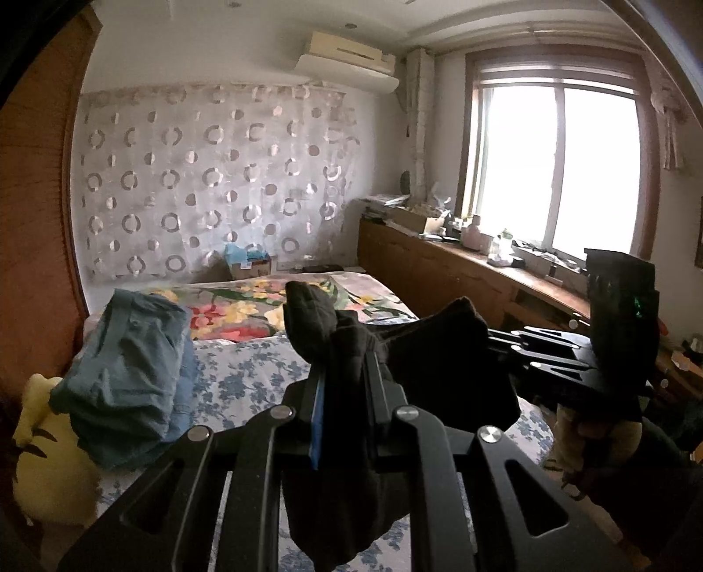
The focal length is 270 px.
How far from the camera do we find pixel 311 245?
2.182m

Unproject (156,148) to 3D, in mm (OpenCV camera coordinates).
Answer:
(-1293, -1032, 1333)

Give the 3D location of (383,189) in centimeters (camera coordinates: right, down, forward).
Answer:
(34.8, -97.8, 228.6)

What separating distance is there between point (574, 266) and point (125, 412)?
188.5 centimetres

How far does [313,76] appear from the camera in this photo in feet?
5.229

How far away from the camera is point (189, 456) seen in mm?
55

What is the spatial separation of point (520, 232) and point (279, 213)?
1.757 metres

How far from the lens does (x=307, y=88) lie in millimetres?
1624

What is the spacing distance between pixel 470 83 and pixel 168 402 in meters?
2.410

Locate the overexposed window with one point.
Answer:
(556,167)

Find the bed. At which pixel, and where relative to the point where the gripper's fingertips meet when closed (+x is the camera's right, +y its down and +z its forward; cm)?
[246, 379], offset (-15.9, 9.6, 28.1)

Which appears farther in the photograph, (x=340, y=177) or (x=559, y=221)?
(x=340, y=177)

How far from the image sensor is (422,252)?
1773mm

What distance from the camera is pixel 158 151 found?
134.7cm

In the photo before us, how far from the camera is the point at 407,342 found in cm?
16.2

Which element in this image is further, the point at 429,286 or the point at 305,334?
the point at 429,286

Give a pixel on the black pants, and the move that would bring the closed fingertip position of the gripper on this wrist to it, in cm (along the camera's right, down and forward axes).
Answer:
(352,348), offset (0.3, -1.4, -1.7)

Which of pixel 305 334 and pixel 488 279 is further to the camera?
pixel 488 279

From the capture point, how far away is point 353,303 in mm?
1286

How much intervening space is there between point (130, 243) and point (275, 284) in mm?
1236
